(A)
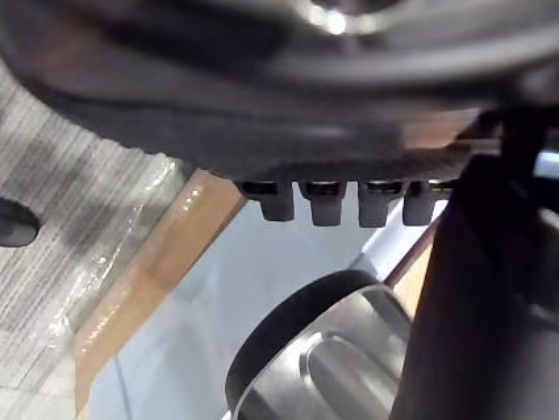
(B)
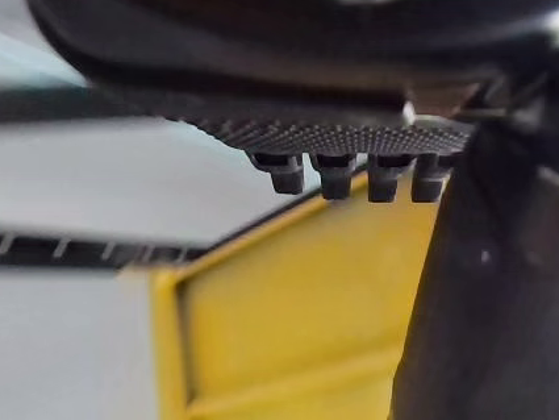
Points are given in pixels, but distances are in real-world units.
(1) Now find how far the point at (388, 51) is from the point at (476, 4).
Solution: 0.9 cm.
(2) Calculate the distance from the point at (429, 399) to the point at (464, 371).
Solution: 0.8 cm.
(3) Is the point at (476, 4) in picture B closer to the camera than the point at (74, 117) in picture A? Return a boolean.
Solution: True
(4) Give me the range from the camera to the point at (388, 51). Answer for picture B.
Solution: 4.2 cm.
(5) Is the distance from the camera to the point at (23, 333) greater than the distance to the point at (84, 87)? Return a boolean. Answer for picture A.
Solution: True
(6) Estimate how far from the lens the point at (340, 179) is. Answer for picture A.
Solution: 9.3 cm.
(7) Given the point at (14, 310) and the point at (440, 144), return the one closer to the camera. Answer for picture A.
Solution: The point at (440, 144).
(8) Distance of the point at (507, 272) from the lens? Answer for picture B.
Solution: 4.9 cm.
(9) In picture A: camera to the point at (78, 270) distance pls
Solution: 77.2 cm.
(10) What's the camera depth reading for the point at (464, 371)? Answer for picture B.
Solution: 5.3 cm.
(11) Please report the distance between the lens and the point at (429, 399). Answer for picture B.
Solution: 5.7 cm.
